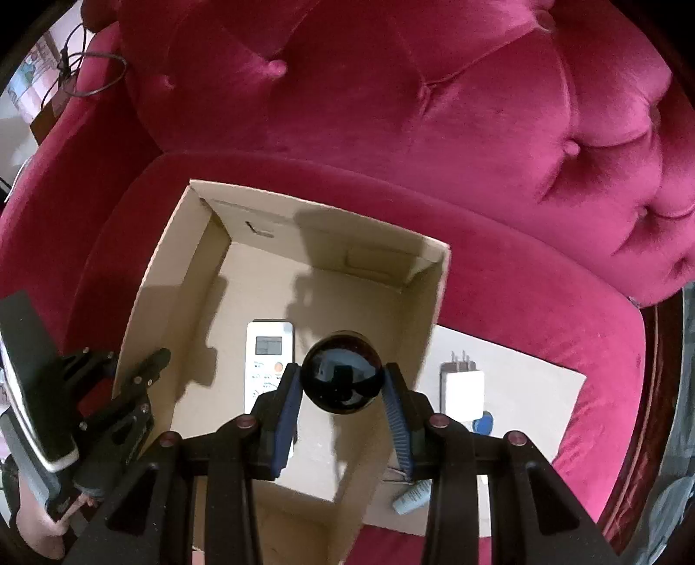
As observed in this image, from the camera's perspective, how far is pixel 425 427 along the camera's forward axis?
0.250 feet

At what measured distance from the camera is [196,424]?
24.2 centimetres

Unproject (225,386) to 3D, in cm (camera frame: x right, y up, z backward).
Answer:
(-12.4, -9.0, -25.3)

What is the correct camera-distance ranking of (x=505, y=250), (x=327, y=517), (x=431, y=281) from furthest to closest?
1. (x=505, y=250)
2. (x=327, y=517)
3. (x=431, y=281)

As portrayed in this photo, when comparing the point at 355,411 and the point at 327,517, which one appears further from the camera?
the point at 327,517

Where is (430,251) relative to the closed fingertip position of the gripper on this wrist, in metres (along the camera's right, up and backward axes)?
(0.060, 0.070, -0.047)

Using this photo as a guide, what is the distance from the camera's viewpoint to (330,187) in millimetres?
322

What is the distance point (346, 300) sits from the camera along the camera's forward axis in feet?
0.901

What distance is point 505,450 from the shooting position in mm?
63

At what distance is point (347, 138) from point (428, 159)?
0.327 feet

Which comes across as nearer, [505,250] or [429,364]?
[429,364]

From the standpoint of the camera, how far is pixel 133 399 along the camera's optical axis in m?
0.139

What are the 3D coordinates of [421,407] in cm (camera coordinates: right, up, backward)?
(2.8, -3.8, -8.7)

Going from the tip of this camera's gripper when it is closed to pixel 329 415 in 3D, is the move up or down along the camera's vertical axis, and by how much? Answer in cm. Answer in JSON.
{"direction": "down", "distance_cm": 7.8}

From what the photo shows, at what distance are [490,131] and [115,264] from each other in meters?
0.507

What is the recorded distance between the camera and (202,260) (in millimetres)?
236

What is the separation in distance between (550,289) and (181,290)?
0.434 metres

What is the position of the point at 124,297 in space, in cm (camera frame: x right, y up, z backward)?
(-29.4, 0.4, -27.2)

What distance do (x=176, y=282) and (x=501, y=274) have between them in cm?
35.0

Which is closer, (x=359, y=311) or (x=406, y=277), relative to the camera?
(x=406, y=277)

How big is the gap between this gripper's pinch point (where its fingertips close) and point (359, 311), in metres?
0.146

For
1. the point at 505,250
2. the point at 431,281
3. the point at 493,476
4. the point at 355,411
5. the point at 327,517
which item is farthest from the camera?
the point at 505,250

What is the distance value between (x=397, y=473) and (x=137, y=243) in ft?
1.463

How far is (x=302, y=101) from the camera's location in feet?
0.798

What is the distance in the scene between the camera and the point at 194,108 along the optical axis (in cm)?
26.6

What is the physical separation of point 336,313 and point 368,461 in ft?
0.481

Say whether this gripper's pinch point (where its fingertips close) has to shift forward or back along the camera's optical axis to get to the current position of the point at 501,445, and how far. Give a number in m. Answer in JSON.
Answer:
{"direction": "back", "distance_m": 0.061}
